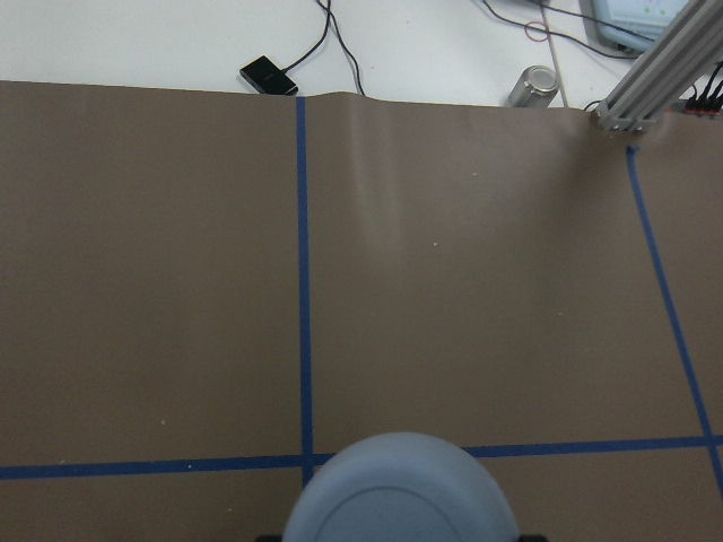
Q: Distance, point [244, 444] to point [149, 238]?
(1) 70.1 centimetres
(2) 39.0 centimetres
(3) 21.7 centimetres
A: 3
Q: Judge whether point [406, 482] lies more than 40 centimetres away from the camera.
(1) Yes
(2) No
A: 2
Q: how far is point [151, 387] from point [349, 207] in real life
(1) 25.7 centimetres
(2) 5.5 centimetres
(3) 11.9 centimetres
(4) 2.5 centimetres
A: 1
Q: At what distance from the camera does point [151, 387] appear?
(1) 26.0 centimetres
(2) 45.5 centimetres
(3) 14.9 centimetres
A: 2
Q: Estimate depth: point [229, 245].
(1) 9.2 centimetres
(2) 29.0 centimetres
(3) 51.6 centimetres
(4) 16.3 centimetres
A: 3
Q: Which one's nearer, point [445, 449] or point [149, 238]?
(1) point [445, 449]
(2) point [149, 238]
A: 1
